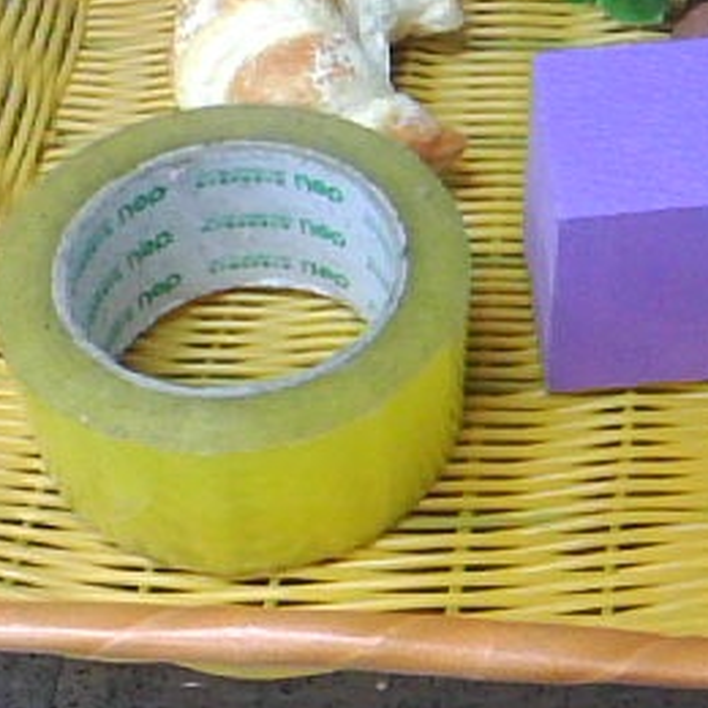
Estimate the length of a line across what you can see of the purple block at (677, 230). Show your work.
Actual span ≈ 8.2 cm
Edges: (662, 40), (689, 380)
Span in pixels = √((689 − 662)² + (380 − 40)²) = 341 px
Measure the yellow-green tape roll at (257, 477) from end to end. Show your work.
Actual span ≈ 12.0 cm
Edges: (228, 107), (228, 575)
Span in pixels = 575 − 107 = 468 px
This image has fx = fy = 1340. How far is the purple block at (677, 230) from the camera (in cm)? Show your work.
Distance from the camera = focal length × actual span / span in pixels = 1340 × 8.2 / 341 = 32.2 cm
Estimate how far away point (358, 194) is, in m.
0.325
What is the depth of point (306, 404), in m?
0.284
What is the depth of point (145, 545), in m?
0.312
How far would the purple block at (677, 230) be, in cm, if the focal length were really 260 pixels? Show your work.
Distance from the camera = focal length × actual span / span in pixels = 260 × 8.2 / 341 = 6.3 cm
